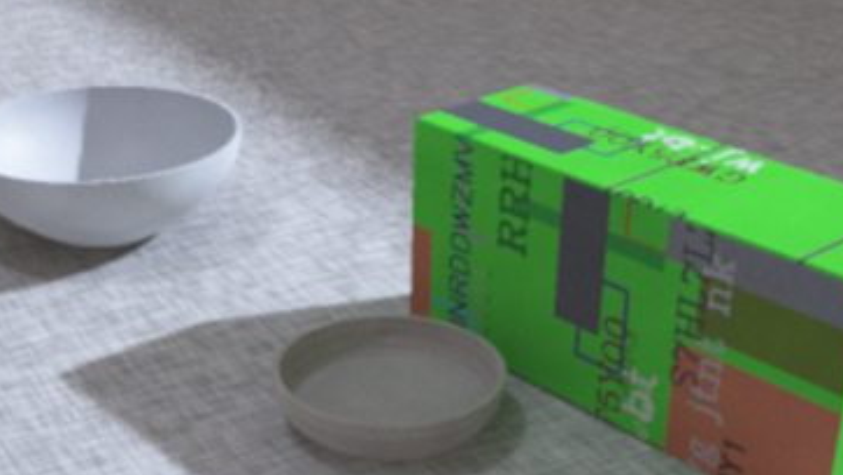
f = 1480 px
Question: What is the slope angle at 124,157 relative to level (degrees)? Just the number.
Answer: 42

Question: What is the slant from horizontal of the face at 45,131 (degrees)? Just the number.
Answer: 59

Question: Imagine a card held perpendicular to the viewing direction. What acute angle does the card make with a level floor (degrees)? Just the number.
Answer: 66

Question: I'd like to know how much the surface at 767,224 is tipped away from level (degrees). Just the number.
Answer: 0

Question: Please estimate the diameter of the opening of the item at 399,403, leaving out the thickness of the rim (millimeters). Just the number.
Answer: 61

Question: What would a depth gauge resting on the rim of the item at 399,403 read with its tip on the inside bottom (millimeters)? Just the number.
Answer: 11

